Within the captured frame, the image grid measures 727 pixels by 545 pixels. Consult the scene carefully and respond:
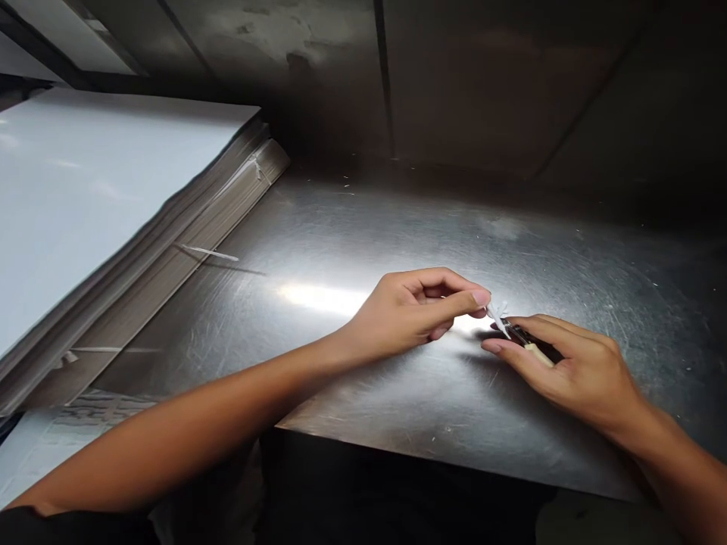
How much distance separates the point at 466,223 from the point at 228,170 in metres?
0.34

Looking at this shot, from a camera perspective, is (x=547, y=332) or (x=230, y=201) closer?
(x=547, y=332)

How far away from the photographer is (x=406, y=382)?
25.7cm

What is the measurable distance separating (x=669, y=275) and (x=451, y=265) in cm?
31.6

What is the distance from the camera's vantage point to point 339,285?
32.8 cm

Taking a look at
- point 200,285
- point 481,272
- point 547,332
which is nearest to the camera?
point 547,332

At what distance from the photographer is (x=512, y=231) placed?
32.6cm

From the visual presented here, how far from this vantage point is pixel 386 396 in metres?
0.26

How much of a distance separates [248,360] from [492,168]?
0.52 meters

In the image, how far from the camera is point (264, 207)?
0.42m

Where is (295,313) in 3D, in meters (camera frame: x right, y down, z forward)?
(-0.080, 0.067, 0.322)

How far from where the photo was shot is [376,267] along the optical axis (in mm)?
330

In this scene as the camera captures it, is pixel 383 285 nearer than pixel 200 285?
Yes

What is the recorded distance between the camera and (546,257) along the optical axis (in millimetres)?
299

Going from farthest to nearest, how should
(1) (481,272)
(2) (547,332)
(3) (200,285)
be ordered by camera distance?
(3) (200,285) → (1) (481,272) → (2) (547,332)

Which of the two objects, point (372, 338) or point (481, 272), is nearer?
point (372, 338)

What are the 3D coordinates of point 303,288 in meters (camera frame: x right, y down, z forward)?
(-0.074, 0.028, 0.337)

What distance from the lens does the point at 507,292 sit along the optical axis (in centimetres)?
28.2

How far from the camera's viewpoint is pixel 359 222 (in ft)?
1.24

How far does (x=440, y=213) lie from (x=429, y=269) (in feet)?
0.69

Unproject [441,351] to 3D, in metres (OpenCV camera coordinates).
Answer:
(0.089, 0.121, 0.265)

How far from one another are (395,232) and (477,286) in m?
0.20

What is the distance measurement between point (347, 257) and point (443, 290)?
16.6 centimetres
